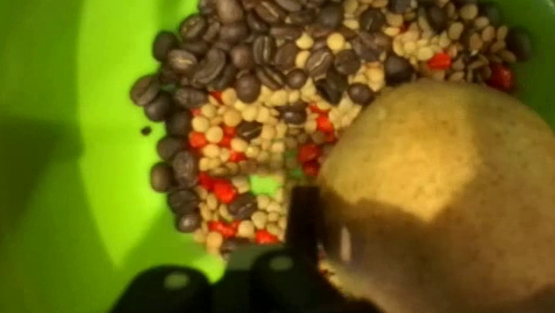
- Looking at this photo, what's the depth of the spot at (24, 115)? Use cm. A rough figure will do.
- 19 centimetres
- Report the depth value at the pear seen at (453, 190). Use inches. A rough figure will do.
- 6 inches
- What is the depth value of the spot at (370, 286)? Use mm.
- 147 millimetres
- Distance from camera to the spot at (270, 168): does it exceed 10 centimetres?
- yes
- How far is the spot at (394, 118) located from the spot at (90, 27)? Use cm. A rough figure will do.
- 10 centimetres
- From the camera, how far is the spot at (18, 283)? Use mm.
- 175 millimetres
